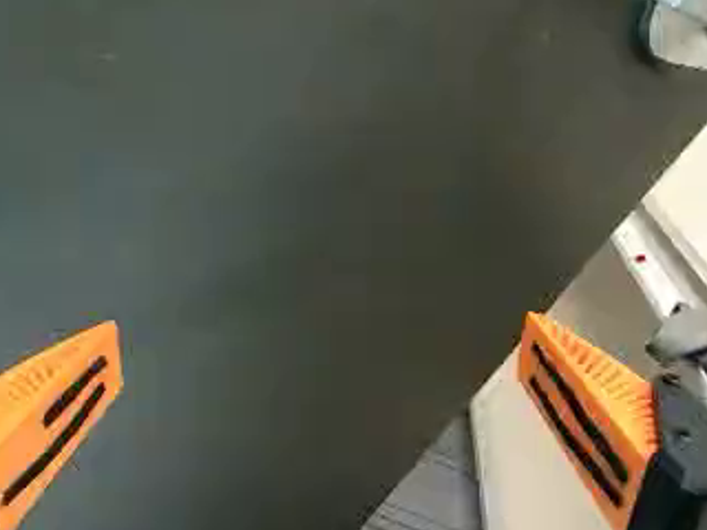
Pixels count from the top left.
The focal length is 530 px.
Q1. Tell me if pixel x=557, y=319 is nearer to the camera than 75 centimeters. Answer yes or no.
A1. no

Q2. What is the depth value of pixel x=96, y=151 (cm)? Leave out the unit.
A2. 22.0

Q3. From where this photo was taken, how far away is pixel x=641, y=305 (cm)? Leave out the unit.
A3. 89.9

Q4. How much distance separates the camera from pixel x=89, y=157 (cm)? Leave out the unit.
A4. 22.1

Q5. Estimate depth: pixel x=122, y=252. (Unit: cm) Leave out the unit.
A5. 26.2

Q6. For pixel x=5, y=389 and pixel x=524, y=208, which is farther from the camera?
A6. pixel x=524, y=208

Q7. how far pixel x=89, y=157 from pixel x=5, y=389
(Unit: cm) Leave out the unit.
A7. 12.2

